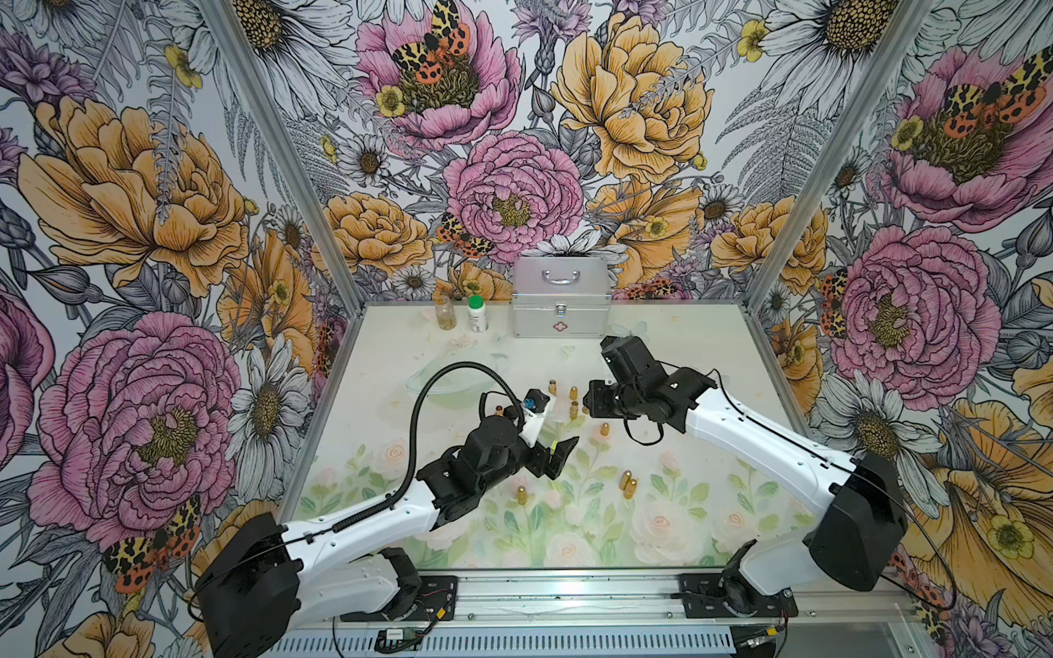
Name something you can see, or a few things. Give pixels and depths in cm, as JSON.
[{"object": "white bottle green cap", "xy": [476, 307], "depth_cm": 111.3}]
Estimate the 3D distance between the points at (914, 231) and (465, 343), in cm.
98.5
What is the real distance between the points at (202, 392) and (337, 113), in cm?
60.1
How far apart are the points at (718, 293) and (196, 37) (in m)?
1.31
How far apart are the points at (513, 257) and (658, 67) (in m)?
0.54
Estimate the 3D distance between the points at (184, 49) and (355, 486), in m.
0.83
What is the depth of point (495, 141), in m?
0.92
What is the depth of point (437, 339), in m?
1.16
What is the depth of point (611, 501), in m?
0.87
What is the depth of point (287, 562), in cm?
43.3
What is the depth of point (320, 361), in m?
1.09
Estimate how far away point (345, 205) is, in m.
1.03
